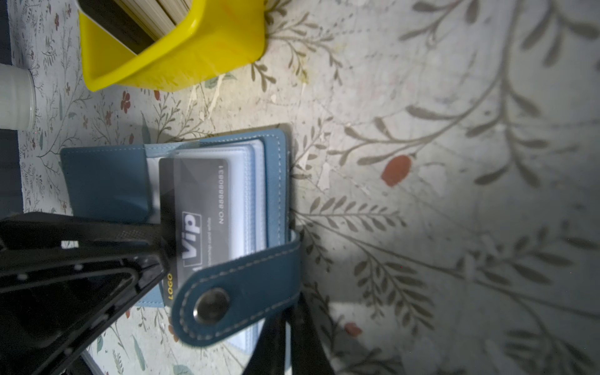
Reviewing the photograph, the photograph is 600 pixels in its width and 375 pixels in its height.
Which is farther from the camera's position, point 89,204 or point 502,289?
point 89,204

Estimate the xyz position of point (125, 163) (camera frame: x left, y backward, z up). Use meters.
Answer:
(0.094, -0.120, 0.011)

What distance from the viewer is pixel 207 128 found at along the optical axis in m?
0.123

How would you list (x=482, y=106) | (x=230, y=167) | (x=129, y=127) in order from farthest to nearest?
1. (x=129, y=127)
2. (x=230, y=167)
3. (x=482, y=106)

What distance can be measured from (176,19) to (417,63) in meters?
0.112

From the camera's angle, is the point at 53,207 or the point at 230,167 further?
the point at 53,207

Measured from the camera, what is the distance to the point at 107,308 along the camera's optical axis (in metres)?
0.098

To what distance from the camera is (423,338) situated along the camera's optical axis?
0.072 meters

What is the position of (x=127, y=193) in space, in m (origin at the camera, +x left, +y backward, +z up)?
(0.095, -0.122, -0.005)

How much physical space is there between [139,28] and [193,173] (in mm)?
77

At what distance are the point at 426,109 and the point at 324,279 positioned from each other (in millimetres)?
70

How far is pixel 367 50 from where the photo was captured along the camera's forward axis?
7.5 cm

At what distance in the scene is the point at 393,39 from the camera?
0.071 metres

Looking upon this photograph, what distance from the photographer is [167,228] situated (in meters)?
0.116

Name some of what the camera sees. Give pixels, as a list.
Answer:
- snap strap (240,292)

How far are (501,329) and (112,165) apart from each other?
0.183 metres

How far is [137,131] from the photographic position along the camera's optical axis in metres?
0.164

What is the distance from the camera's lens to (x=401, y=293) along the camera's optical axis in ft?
0.244
